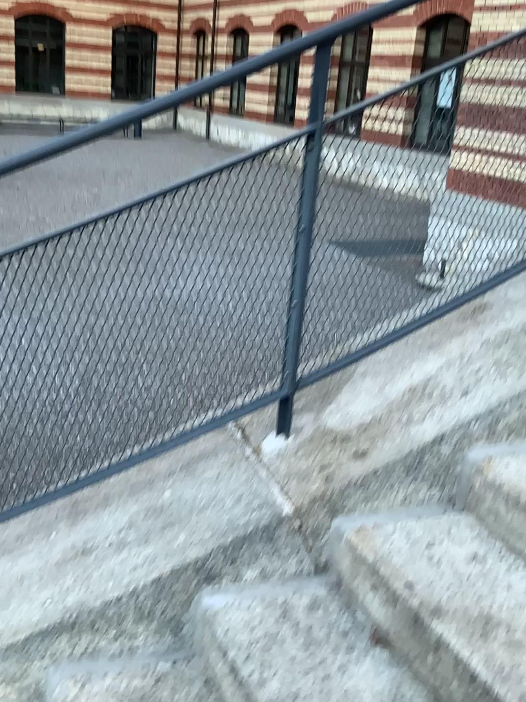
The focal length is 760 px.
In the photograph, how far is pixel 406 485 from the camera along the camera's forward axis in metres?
1.83

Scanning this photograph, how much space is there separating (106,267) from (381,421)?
2.51 ft

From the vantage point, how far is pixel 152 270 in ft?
5.72

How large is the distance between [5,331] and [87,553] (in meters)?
0.56

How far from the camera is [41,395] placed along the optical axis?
1.78 meters

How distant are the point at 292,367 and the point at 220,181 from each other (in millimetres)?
523

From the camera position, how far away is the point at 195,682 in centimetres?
164

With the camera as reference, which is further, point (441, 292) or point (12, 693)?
point (441, 292)

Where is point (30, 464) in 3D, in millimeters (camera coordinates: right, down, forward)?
(-566, 274, 1850)

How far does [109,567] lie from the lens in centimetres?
175

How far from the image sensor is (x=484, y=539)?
172 centimetres

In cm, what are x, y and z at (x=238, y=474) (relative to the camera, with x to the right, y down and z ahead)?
(-6, 31, 191)

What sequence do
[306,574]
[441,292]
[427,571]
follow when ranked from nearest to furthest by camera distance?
1. [427,571]
2. [306,574]
3. [441,292]

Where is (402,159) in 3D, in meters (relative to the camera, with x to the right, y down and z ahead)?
(0.34, -0.47, 1.84)

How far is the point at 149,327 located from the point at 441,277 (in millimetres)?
794

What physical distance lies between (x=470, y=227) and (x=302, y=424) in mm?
681

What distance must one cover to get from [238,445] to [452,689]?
82cm

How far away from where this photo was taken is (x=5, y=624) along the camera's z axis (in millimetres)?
1656

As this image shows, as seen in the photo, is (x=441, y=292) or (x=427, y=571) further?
(x=441, y=292)

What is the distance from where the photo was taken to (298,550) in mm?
1769

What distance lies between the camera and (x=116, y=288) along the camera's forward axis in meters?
1.73

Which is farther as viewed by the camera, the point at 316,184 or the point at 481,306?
the point at 481,306

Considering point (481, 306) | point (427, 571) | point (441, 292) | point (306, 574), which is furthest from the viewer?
point (481, 306)
